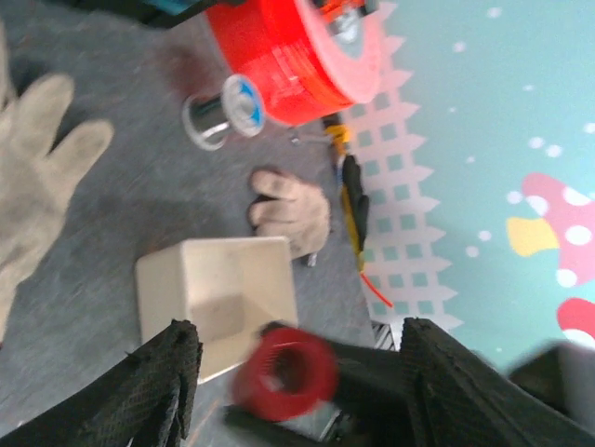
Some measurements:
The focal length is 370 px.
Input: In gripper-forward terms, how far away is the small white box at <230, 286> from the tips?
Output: approx. 10.9 in
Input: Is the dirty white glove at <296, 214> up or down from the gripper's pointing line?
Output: down
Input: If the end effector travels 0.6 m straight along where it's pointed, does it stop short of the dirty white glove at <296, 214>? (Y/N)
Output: N
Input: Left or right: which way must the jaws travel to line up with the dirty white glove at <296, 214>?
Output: left
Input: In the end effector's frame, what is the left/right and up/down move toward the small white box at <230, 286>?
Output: 3.9 in left, 6.4 in down
